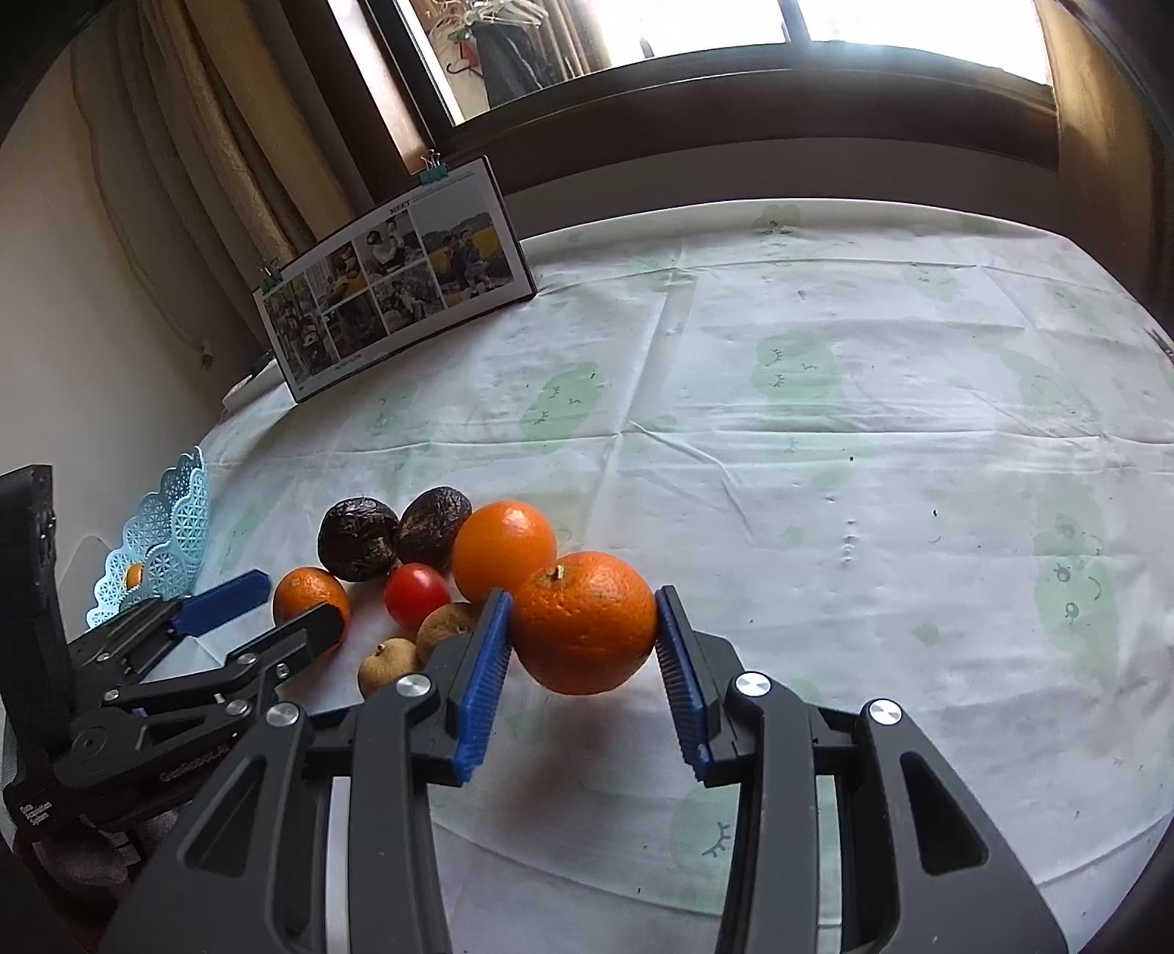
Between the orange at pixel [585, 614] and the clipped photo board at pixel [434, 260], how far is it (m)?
0.37 metres.
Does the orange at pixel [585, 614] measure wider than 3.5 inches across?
No.
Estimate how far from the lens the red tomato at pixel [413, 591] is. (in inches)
6 inches.
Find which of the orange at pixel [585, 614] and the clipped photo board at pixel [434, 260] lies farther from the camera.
The clipped photo board.
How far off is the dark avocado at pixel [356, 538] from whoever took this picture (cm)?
17 centimetres.
